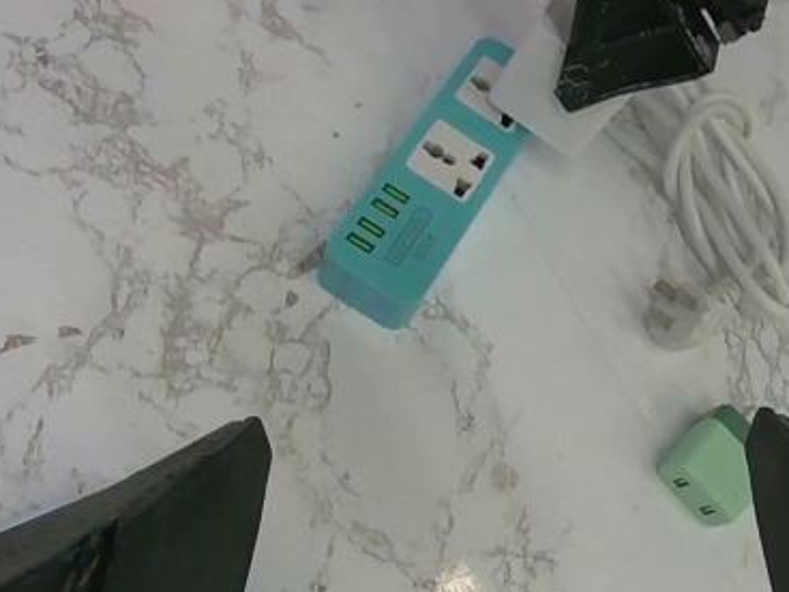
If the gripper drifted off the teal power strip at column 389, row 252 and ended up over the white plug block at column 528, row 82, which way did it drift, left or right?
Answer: right
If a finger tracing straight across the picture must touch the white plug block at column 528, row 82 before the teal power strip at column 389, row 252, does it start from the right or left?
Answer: right
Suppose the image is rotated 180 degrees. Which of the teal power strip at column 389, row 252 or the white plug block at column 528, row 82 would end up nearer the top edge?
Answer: the teal power strip
